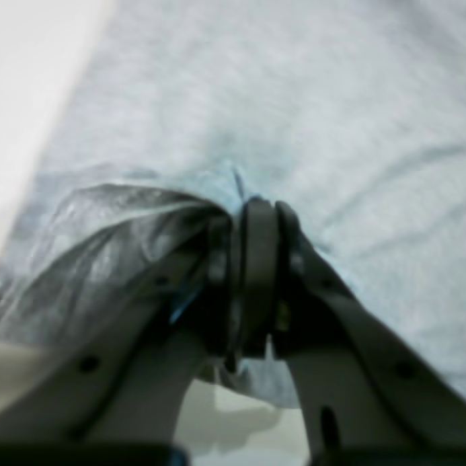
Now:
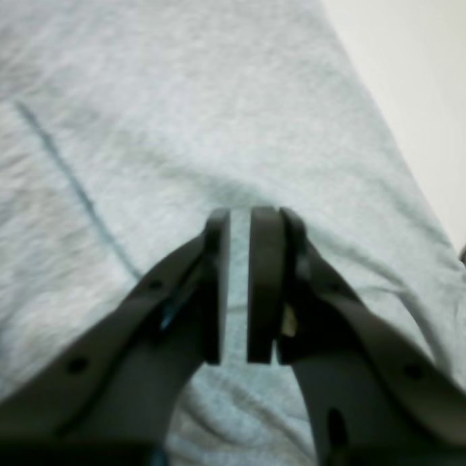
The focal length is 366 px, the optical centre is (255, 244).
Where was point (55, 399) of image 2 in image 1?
on the gripper
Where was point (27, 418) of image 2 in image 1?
on the gripper
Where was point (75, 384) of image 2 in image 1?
on the gripper
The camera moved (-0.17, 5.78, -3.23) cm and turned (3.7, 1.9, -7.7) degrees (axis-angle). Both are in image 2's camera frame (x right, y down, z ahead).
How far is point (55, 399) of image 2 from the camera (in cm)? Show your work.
Match in image 1: it moves with the camera, so can't triangulate
Estimated depth ≈ 5.5 cm
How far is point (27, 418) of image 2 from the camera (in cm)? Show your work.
Match in image 1: it moves with the camera, so can't triangulate
Estimated depth ≈ 5.1 cm
